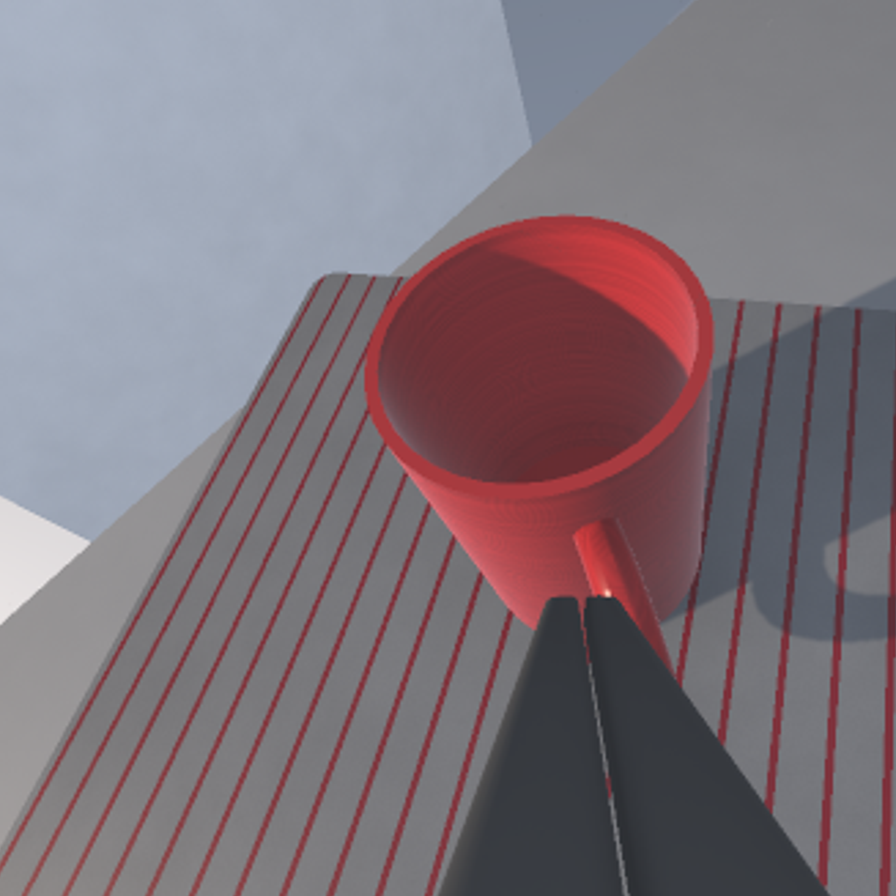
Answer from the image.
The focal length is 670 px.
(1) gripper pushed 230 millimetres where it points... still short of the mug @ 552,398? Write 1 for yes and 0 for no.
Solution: 0
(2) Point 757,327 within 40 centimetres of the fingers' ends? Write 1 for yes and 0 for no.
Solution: 1
